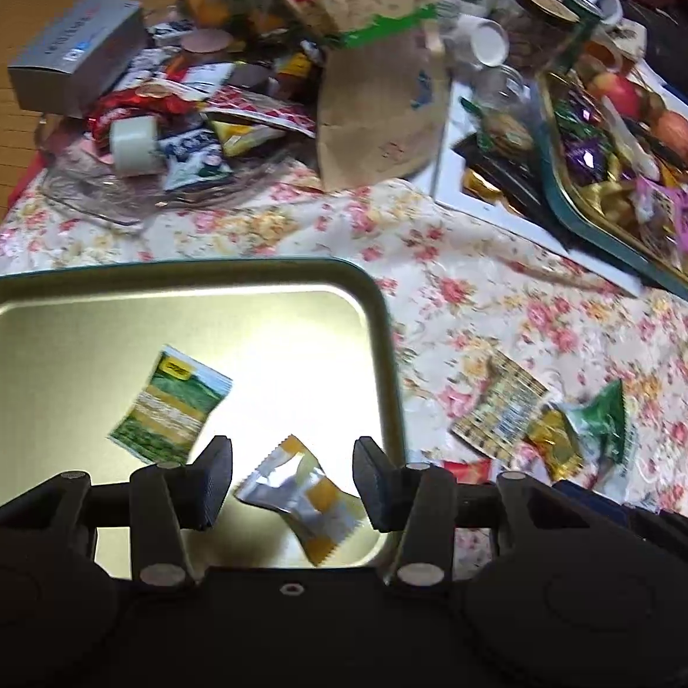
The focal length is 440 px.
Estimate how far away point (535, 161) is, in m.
0.33
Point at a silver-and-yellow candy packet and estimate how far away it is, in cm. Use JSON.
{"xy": [301, 499], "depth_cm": 24.9}
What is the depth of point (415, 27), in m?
0.27
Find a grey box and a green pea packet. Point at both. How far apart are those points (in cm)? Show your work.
Grey box: pixel (78, 58), depth ≈ 27.1 cm
Green pea packet: pixel (170, 405), depth ≈ 26.4 cm
Difference in the image plane ≈ 29.0 cm
Depth difference = 27.1 − 26.4 = 0.7 cm
Straight-line distance = √(difference in the image plane² + depth difference²) = √(29.0² + 0.7²) = 29.0 cm
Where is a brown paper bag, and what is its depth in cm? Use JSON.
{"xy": [378, 114], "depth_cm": 29.3}
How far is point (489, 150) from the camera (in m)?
0.34
